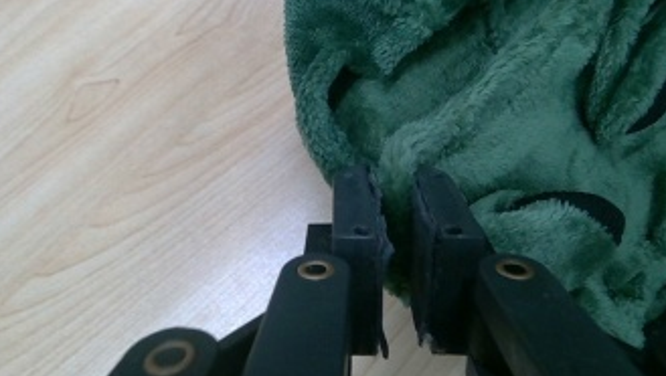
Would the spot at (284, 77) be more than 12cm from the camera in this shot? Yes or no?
yes
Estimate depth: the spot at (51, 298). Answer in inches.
approx. 7.5in
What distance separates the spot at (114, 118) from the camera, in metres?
approx. 0.217m
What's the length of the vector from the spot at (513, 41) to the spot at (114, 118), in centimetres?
approx. 18.6cm
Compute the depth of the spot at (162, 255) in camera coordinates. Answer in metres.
approx. 0.196m
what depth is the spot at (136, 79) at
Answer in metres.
approx. 0.223m
